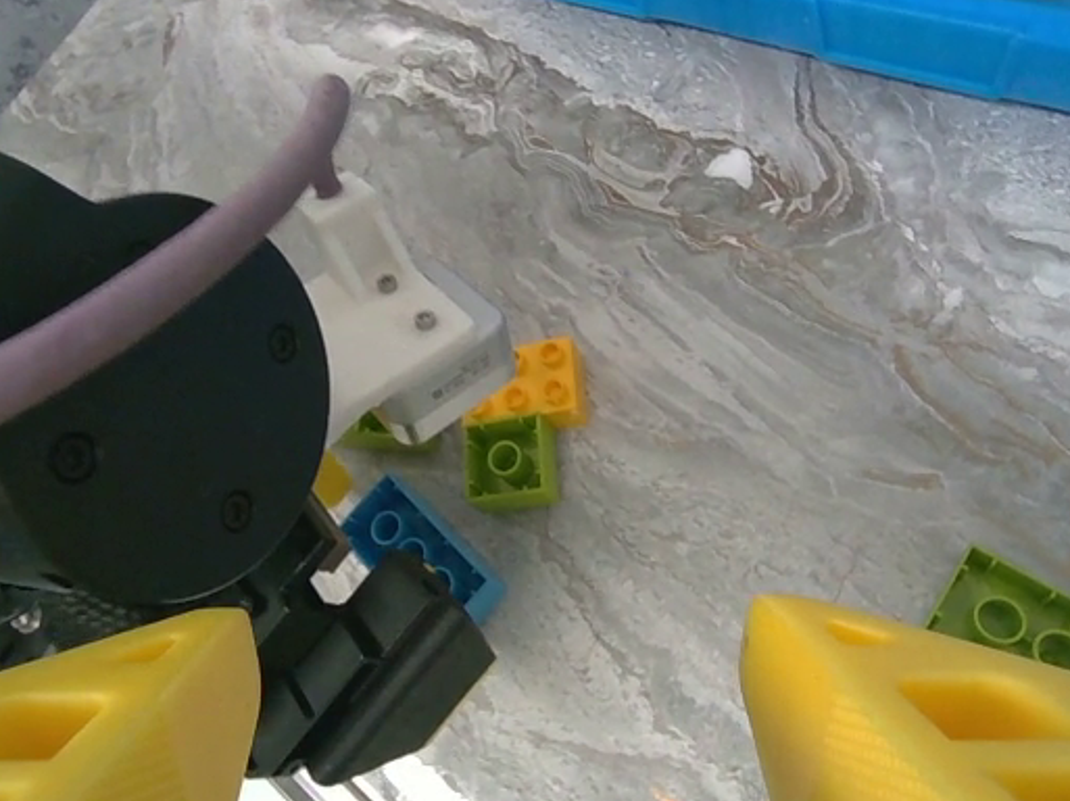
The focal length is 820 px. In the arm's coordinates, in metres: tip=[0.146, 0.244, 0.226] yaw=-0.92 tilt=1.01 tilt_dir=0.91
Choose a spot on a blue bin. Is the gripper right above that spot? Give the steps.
Blue bin: at (820, 9)
Spot straight below the gripper: (743, 735)
Offset right in the picture ~ 0.078 m
Offset up in the picture ~ 0.247 m
Picture right, in the arm's axes = (cos(yaw), sin(yaw)) = (cos(-0.92), sin(-0.92)) = (0.606, -0.796)
Picture up, in the arm's axes = (-sin(yaw), cos(yaw)) = (0.796, 0.606)
Move = offset right * picture right + offset up * picture up = 0.078 * (0.606, -0.796) + 0.247 * (0.796, 0.606) = (0.244, 0.088) m
Goal = tip + move = (0.146, 0.244) + (0.244, 0.088) = (0.390, 0.332) m
Length of the move = sqrt(0.244**2 + 0.088**2) = 0.259 m
Lined up (within 0.02 m)? 0.259 >= 0.02, so no
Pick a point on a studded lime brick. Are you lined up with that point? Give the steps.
Studded lime brick: at (1043, 620)
Spot straight below the gripper: (743, 735)
Offset right in the picture ~ 0.091 m
Offset up in the picture ~ 0.026 m
Picture right, in the arm's axes = (cos(yaw), sin(yaw)) = (cos(-0.92), sin(-0.92)) = (0.606, -0.796)
Picture up, in the arm's axes = (-sin(yaw), cos(yaw)) = (0.796, 0.606)
Move = offset right * picture right + offset up * picture up = 0.091 * (0.606, -0.796) + 0.026 * (0.796, 0.606) = (0.076, -0.057) m
Goal = tip + move = (0.146, 0.244) + (0.076, -0.057) = (0.222, 0.187) m
Length of the move = sqrt(0.076**2 + (-0.057)**2) = 0.095 m
Lined up (within 0.02 m)? 0.095 >= 0.02, so no
